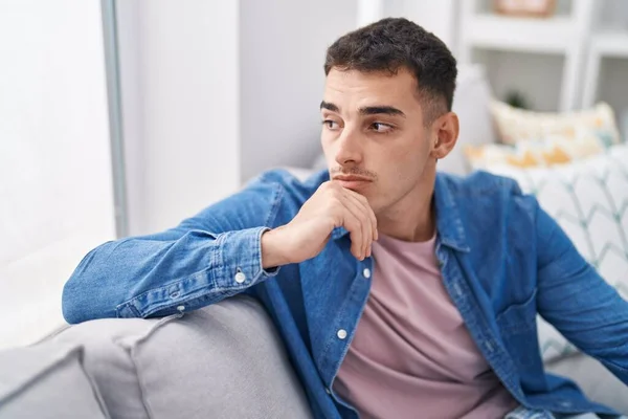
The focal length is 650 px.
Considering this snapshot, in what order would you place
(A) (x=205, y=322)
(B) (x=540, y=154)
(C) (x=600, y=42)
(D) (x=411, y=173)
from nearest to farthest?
(A) (x=205, y=322)
(D) (x=411, y=173)
(B) (x=540, y=154)
(C) (x=600, y=42)

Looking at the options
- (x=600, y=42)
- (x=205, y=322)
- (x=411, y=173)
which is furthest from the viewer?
(x=600, y=42)

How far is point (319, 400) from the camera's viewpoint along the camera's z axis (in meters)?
1.12

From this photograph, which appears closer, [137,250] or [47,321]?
[137,250]

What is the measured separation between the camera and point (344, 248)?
1.23 metres

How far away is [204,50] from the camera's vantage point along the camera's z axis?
1560 mm

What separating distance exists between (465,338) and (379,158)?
41 centimetres

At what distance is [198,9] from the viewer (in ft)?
5.04

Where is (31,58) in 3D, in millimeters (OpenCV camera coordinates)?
(-528, -283, 1220)

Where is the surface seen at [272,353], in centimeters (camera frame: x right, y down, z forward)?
(-7, 23, 106)

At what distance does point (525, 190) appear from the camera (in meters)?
1.74

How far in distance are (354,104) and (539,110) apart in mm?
2467

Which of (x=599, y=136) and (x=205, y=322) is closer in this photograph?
(x=205, y=322)

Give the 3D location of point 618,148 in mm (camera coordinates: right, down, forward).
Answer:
(911, -183, 1953)

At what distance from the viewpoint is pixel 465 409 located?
126 centimetres

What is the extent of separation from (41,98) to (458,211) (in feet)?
2.81

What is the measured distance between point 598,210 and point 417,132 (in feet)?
2.62

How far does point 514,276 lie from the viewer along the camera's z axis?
132 cm

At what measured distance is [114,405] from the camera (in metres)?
0.81

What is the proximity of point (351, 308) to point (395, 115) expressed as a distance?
35 centimetres

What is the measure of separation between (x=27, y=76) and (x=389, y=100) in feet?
2.21

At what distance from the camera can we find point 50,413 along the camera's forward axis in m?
0.70

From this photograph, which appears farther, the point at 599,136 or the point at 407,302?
the point at 599,136
